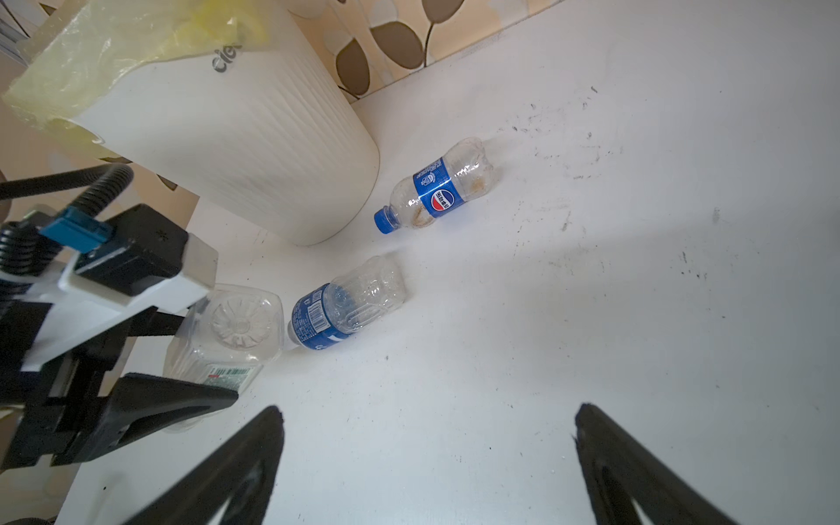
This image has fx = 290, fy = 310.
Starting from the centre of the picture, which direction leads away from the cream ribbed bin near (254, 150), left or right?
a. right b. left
a

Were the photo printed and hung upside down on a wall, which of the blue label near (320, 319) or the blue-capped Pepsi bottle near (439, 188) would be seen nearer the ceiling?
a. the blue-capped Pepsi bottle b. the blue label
b

